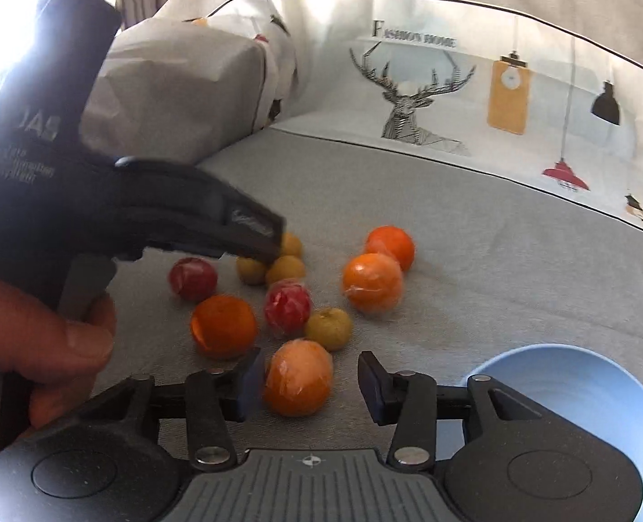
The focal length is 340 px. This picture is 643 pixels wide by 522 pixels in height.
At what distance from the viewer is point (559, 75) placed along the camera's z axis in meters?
0.350

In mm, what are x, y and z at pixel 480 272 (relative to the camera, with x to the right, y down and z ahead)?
(127, 8, 251)

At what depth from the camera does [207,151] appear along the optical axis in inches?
13.73

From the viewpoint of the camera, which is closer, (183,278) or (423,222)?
(183,278)

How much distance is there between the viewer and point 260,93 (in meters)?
0.384

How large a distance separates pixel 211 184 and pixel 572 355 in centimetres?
21.4

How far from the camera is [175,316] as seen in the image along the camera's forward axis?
210 mm

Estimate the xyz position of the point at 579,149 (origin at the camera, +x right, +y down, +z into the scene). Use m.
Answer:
(0.389, -0.175, 0.381)

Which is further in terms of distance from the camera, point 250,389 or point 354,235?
point 354,235

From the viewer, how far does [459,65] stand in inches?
16.18

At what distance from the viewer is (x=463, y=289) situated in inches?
9.36

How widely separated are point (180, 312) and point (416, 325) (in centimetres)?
15.7

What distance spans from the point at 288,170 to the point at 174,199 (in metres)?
0.258

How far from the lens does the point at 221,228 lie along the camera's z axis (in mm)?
133

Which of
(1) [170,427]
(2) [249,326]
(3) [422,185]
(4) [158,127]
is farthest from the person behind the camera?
(3) [422,185]

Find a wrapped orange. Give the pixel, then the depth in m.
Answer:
(299,377), 0.156 m

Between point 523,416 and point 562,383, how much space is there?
0.135m

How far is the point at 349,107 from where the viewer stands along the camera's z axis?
48.4cm
